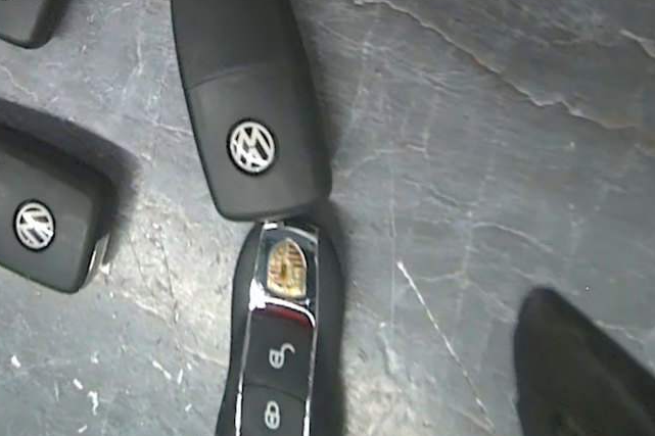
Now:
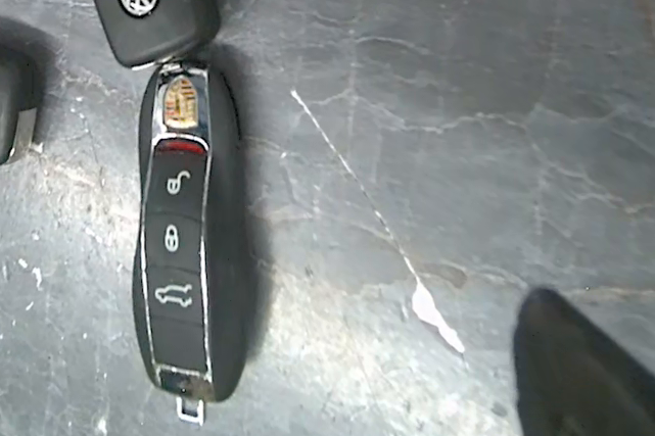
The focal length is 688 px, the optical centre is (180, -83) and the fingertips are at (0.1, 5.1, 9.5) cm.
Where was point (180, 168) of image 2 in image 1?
[284, 340]
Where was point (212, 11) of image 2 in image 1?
[325, 173]
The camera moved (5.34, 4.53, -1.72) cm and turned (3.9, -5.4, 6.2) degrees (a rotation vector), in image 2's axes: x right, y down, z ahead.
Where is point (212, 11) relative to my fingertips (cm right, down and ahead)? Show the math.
In image 1: (325, 173)
Lens distortion: small
Corrected for the turn = (325, 173) rotated by (-3.9, 5.4, -6.2) degrees = (431, 214)
Shift in x = 431 - 212 = 219 px
Pixels from centre = 431 - 180 = 251 px
Depth = (focal length · move right - pixels from centre · move ahead) / shift = (688 · 5.34 - 251 · (-1.72)) / 219 = (3673.92 - (-431.72)) / 219 = 4105.64 / 219 = 18.7 cm
Right of the camera ≈ 0.8 cm
Down from the camera ≈ 2.4 cm
Offset = (right, down, depth) - fingertips = (0.8, 2.4, 18.7) - (0.1, 5.1, 9.5) = (0.7, -2.7, 9.2) cm
Between the fingers? no
